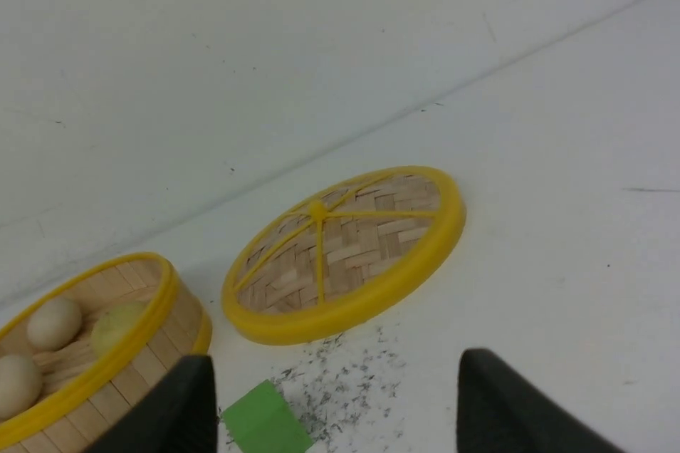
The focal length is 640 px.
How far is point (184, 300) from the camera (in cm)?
53.2
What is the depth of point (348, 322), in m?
0.457
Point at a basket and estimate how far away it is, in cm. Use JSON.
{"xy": [381, 225], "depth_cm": 50.7}
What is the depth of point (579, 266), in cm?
39.9
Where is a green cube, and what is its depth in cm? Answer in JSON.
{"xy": [270, 435], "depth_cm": 36.7}
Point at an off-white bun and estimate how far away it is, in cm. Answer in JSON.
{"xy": [55, 323], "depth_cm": 59.5}
